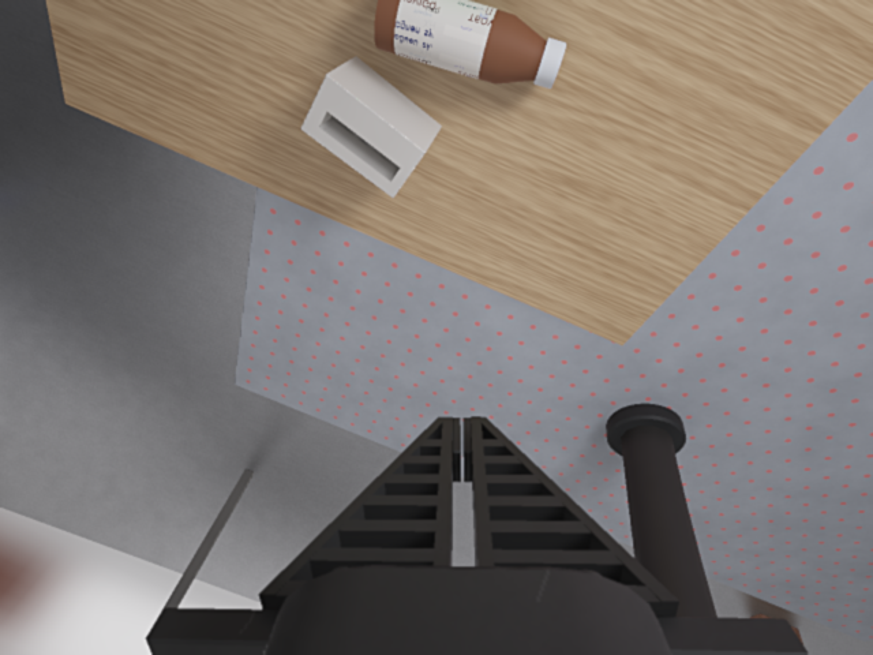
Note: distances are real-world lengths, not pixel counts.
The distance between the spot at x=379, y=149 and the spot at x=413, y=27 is 8.4 cm.
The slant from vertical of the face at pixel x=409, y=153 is 89 deg.
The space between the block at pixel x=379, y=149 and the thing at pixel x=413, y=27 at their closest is 2.4 cm.
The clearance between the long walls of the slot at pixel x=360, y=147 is 1.5 cm.
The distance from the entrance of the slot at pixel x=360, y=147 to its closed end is 2.4 cm.
